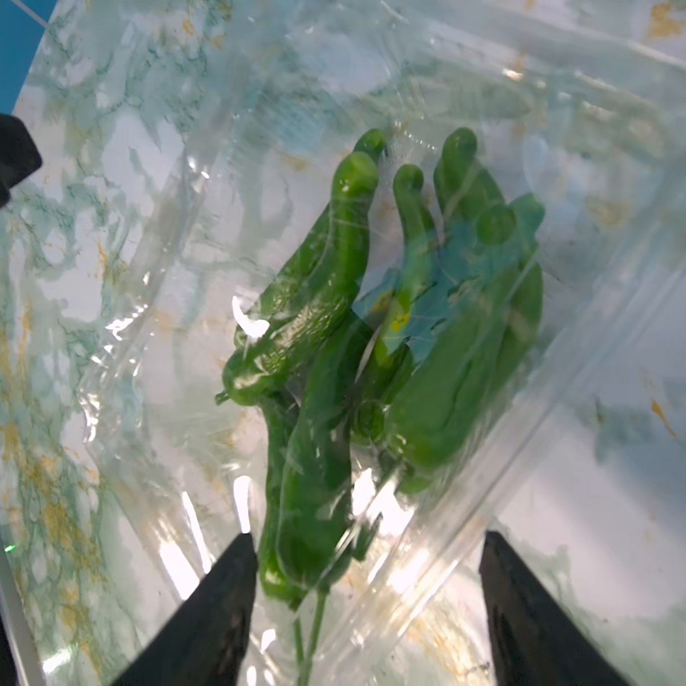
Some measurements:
Q: From the tips of the fingers, how far is it to the container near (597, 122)? Tell me briefly.
A: Straight-line range from the fingertips to the container: 0.148 meters.
